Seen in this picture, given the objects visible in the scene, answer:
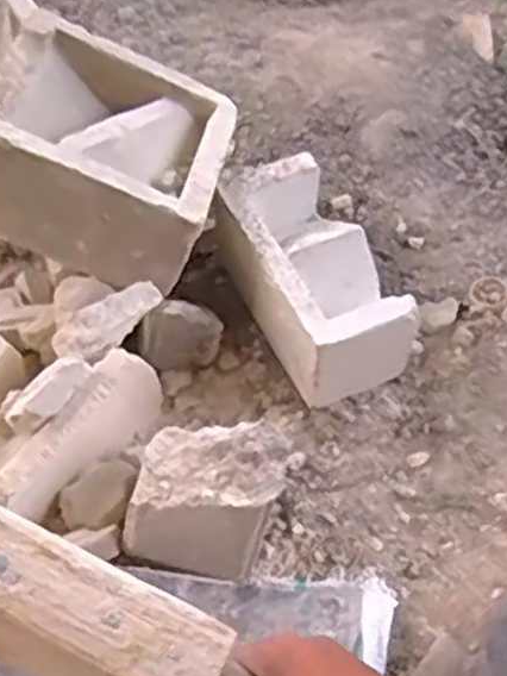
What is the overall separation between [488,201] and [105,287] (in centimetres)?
39.3

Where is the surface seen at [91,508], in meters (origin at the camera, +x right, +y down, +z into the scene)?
(-0.128, 0.135, 0.711)

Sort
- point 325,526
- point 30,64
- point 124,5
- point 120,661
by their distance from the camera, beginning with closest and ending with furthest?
point 120,661, point 325,526, point 30,64, point 124,5

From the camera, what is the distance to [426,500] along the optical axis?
2.432 feet

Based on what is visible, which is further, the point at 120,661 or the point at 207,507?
the point at 207,507

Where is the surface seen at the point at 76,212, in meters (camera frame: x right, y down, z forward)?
(-0.141, -0.100, 0.750)

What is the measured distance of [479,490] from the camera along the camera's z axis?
2.438 ft

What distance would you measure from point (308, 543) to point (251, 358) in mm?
189

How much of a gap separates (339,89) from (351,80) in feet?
0.07

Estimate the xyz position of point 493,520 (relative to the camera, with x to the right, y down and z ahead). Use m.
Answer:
(0.198, 0.151, 0.725)

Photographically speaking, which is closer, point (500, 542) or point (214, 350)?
point (500, 542)

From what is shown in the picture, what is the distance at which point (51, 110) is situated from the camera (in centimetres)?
81.2

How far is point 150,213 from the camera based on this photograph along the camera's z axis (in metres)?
0.74

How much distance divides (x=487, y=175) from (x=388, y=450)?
1.102 ft

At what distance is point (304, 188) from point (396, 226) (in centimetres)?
11.0

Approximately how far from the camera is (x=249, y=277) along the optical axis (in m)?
0.82

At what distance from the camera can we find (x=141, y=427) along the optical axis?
0.77m

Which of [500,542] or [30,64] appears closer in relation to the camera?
[500,542]

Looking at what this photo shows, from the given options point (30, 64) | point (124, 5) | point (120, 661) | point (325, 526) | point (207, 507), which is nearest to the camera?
point (120, 661)

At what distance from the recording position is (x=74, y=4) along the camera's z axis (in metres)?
1.08

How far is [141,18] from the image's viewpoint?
1069 millimetres

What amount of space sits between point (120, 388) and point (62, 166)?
0.580ft

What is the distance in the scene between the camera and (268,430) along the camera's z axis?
26.66 inches
